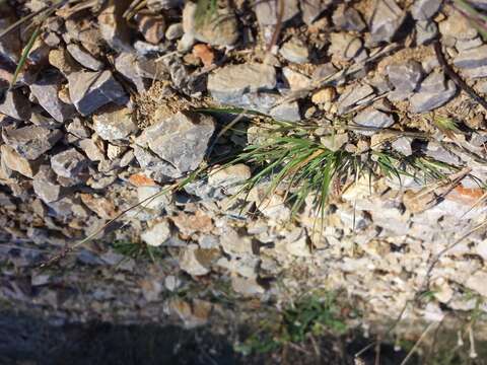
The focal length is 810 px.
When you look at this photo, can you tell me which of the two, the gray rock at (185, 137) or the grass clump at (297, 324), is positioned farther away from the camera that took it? the grass clump
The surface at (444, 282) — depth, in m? 0.863 m
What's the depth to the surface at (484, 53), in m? 0.595 m
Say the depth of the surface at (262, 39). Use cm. 60.6 cm
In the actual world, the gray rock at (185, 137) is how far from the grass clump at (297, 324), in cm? 40.6 cm
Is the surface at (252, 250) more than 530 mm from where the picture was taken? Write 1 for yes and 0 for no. 1
